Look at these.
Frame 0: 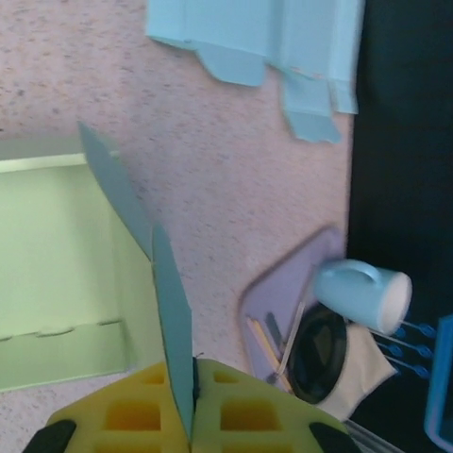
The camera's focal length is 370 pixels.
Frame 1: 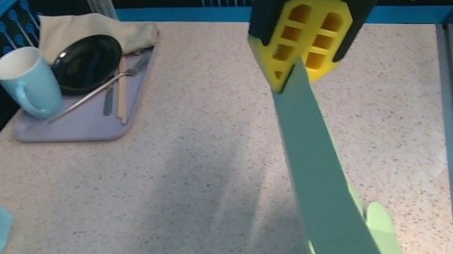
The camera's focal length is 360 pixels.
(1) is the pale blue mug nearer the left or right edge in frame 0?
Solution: right
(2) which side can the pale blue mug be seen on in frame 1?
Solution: left
